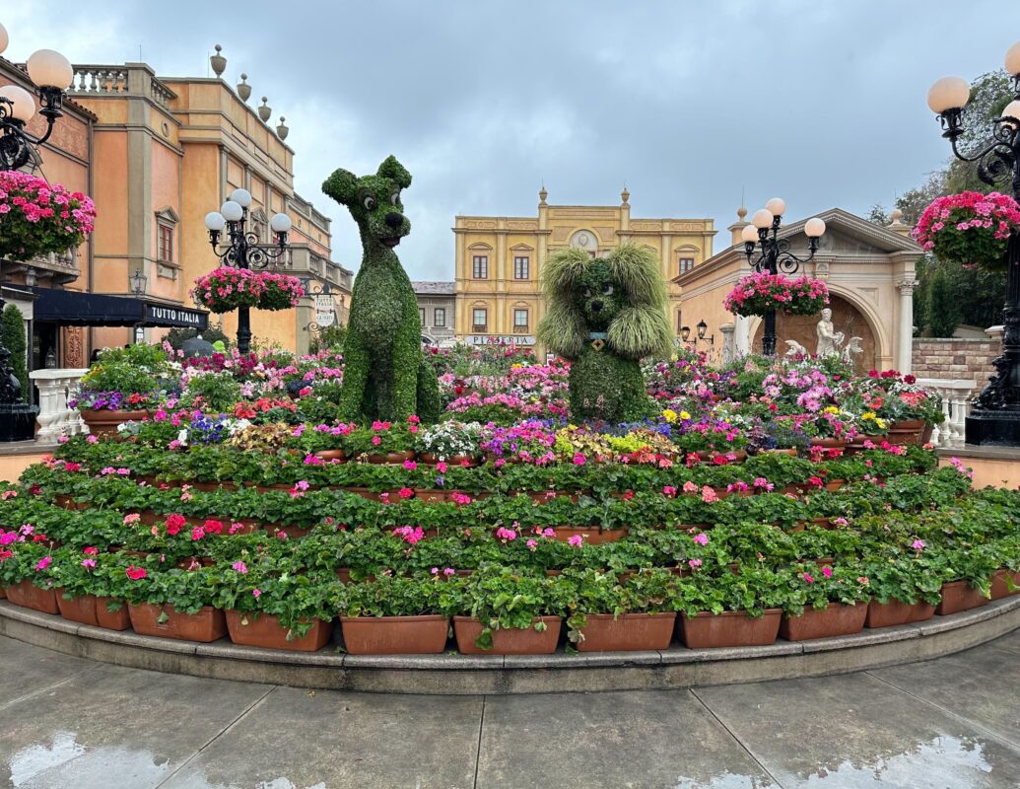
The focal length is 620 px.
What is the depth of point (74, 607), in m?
3.77
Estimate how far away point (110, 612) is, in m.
3.69
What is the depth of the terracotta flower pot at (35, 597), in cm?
400.8
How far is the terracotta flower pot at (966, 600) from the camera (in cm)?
406.2
